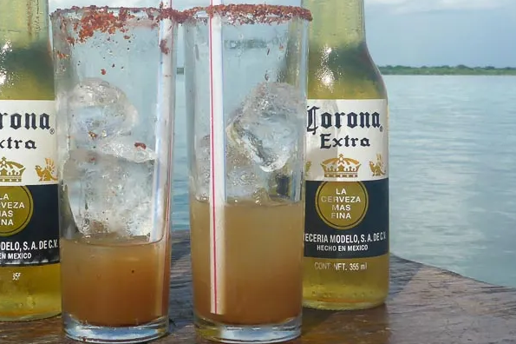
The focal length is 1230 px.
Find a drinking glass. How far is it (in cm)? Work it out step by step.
Pixel: (114, 169)
Endpoints: (112, 7), (116, 341)
Span in the image = sqrt((116 - 112)^2 + (341 - 7)^2) = 334 px
True span: about 16.6 cm
Depth = focal length * true span / span in the image = 1230 * 16.6 / 334 = 61.1 cm
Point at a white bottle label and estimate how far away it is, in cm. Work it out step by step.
Pixel: (345, 182)
Endpoints: (345, 270), (348, 99)
Span in the image = sqrt((348 - 345)^2 + (270 - 99)^2) = 171 px
True span: about 9.5 cm
Depth = focal length * true span / span in the image = 1230 * 9.5 / 171 = 68.3 cm
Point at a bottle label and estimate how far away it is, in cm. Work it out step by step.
Pixel: (7, 182)
Endpoints: (3, 101), (10, 265)
Span in the image = sqrt((10 - 3)^2 + (265 - 101)^2) = 164 px
True span: about 8.7 cm
Depth = focal length * true span / span in the image = 1230 * 8.7 / 164 = 65.2 cm
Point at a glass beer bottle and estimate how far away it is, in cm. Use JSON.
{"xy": [9, 126], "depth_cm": 65.6}
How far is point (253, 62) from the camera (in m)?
0.604
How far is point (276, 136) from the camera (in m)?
0.612
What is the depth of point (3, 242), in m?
0.655
